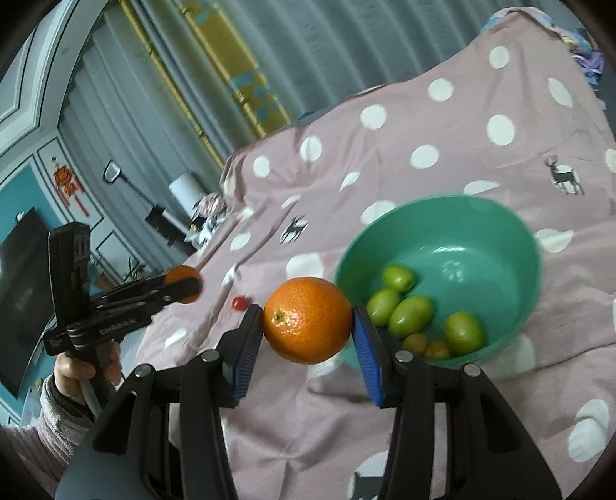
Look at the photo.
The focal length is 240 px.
If you stretched a string from the spot at pixel (427, 310) straight to the spot at pixel (176, 86), how long would it be, in centimetres? Roughly is fine. Leave out the unit. -> 144
Of the spot at pixel (162, 122) and the spot at pixel (361, 226), is the latter farther from the camera? -> No.
Identify the one closer to the camera: the spot at pixel (279, 312) or the spot at pixel (427, 310). -> spot at pixel (279, 312)
which is nearer, the spot at pixel (176, 86) or the spot at pixel (133, 139) -> spot at pixel (176, 86)
Compute the norm of the vector from the spot at pixel (404, 336) to the spot at pixel (361, 226). Measure in centimetres. Roughly is fine. Leave out the unit. -> 25
How far from the camera would you say the spot at pixel (404, 336) is, in centimetres? Roughly is fine. Leave out the unit. -> 21
